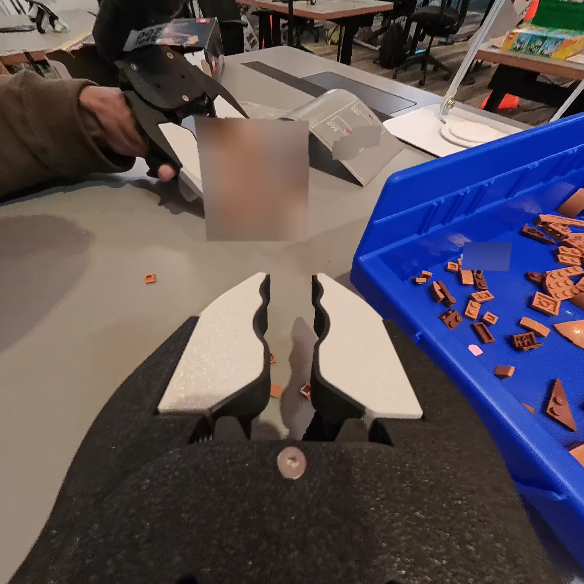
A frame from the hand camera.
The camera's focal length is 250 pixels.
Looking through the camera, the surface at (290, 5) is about 1387 millimetres away.
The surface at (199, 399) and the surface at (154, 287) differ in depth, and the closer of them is the surface at (199, 399).
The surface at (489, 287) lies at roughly 207 millimetres from the camera.
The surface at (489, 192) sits 179 millimetres from the camera.
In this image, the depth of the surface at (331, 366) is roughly 75 millimetres.
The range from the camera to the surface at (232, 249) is 243 millimetres.
